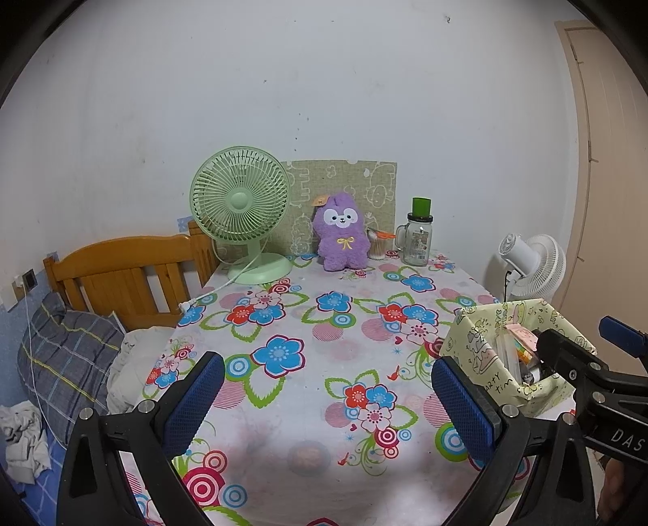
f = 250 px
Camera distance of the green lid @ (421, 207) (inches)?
The green lid @ (421, 207) sits about 24.0 inches away.

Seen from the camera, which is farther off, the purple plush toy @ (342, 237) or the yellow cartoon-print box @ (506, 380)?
The purple plush toy lies farther out.

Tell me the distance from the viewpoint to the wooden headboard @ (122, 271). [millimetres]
That's 668 millimetres.

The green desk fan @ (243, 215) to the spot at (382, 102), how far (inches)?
It's about 20.9 inches.

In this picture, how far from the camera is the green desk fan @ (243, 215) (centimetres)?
I'd say 47.9 centimetres.

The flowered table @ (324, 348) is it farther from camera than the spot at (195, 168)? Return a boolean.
false

